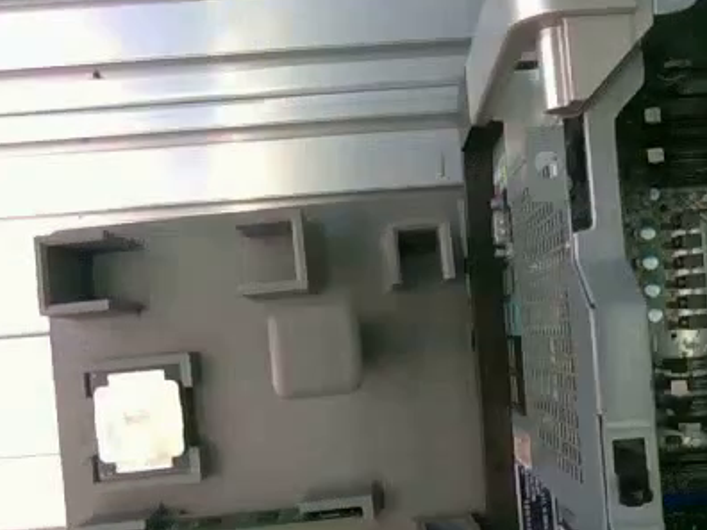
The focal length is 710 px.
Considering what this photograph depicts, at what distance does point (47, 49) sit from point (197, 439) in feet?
0.729

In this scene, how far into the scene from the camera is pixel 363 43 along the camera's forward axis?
1.261 feet

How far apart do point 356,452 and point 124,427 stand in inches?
4.53

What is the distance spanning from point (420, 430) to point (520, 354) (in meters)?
0.072

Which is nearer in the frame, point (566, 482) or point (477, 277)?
point (566, 482)

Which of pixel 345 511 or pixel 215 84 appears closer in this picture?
pixel 345 511

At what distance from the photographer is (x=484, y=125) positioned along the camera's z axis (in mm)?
322

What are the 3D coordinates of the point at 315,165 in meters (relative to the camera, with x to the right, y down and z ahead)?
(-0.020, -0.052, 0.379)

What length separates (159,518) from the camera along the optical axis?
355 mm

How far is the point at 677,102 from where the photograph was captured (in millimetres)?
360

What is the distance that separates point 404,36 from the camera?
0.383 meters

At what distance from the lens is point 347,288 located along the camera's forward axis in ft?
1.204

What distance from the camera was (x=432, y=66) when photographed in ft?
1.253

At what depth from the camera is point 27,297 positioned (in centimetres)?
38.0

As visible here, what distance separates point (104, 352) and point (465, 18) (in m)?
0.258

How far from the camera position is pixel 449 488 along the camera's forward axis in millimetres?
354

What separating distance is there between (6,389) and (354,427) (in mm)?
183

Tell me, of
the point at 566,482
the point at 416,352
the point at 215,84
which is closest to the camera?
the point at 566,482

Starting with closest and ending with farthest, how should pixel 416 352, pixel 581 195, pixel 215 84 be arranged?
1. pixel 581 195
2. pixel 416 352
3. pixel 215 84

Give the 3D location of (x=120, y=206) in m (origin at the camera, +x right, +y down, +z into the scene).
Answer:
(-0.122, -0.030, 0.382)

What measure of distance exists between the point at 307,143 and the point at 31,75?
15.2 cm

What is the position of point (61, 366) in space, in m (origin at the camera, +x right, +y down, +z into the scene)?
(-0.149, 0.052, 0.369)
